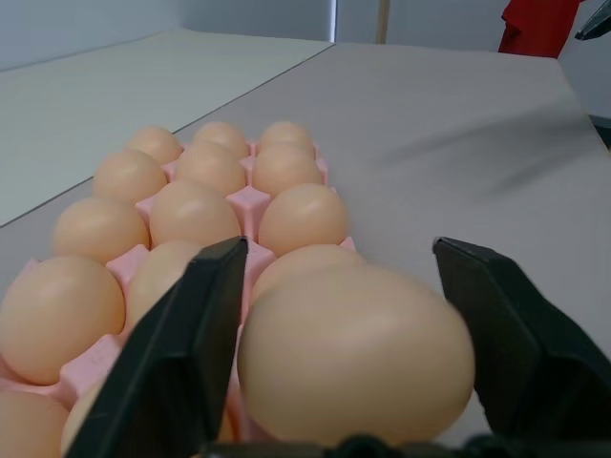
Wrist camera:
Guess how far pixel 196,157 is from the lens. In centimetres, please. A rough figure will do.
The range from the camera to pixel 196,157 is 20 cm.

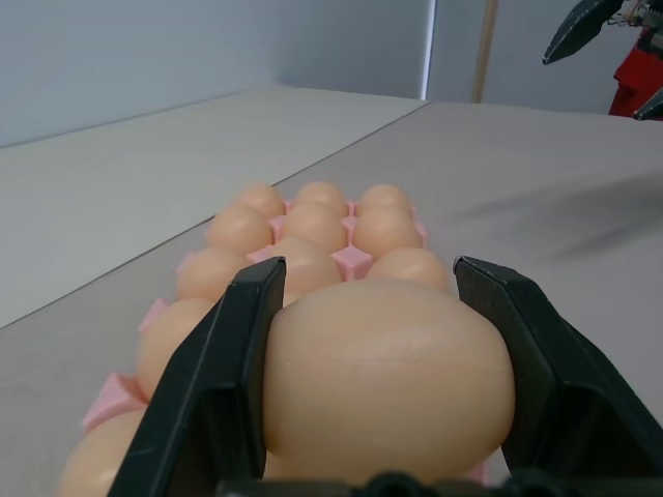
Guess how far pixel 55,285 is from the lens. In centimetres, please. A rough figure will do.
The range from the camera to pixel 55,285 is 25 cm.

